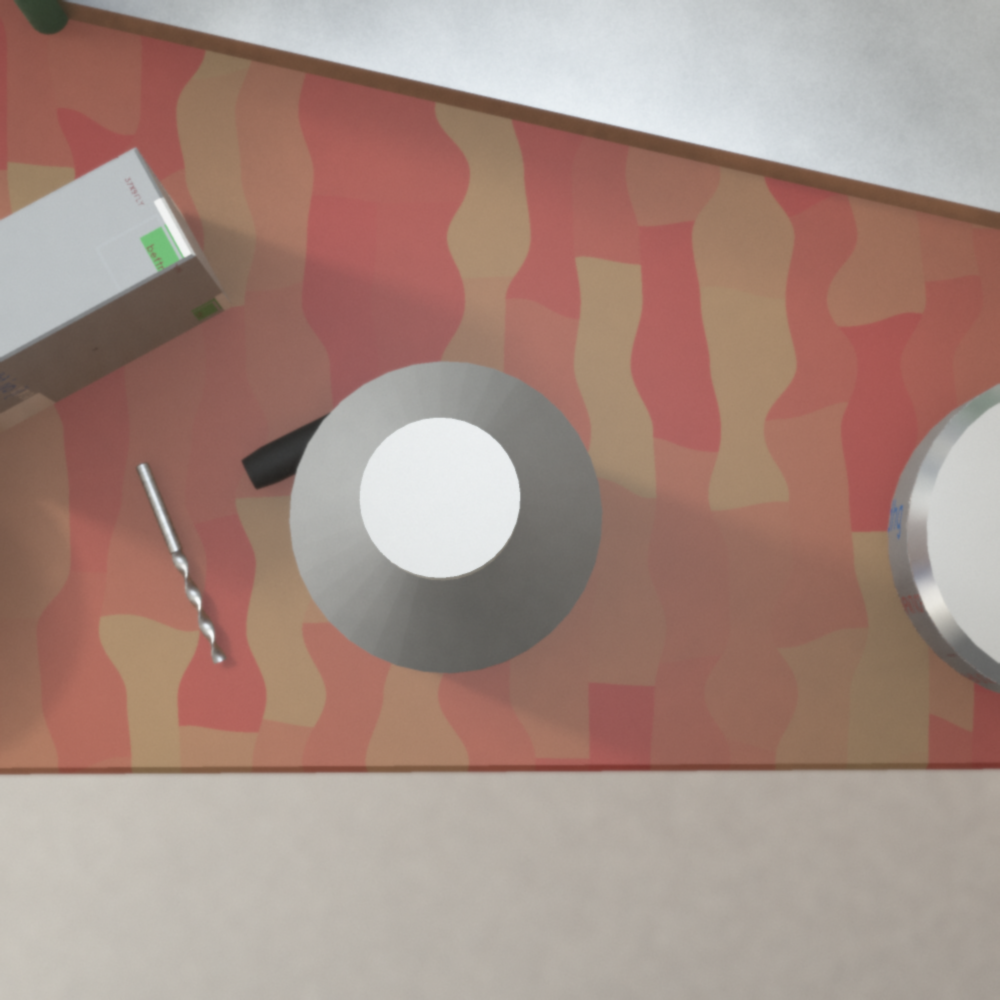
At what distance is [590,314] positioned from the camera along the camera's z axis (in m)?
0.562

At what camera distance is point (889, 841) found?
1.276m

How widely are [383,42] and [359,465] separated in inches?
6.80

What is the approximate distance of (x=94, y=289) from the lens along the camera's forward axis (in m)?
0.490

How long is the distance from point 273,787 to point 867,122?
0.814 meters

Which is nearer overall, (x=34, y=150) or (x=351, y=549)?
(x=351, y=549)

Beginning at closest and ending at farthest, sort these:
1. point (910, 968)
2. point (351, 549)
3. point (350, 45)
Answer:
point (351, 549) < point (350, 45) < point (910, 968)

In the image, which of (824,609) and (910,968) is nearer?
(824,609)

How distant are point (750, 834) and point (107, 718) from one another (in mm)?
782

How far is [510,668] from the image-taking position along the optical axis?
554 millimetres

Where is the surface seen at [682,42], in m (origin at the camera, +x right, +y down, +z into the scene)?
(0.048, -0.120, 0.550)

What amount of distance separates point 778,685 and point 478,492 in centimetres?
18.7

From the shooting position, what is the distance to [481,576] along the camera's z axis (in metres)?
0.412

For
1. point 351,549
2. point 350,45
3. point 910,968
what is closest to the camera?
point 351,549

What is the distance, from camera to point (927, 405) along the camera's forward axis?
56.0 cm

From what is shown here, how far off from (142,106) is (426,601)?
21.2 cm

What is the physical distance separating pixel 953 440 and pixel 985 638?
5.0 centimetres

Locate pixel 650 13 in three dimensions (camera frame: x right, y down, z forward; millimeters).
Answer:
(40, -128, 550)

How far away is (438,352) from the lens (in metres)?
0.561

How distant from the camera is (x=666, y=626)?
55.5cm

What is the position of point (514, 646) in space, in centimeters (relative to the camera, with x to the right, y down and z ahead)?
(0.3, 3.1, 43.6)

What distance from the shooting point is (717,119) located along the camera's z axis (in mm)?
548
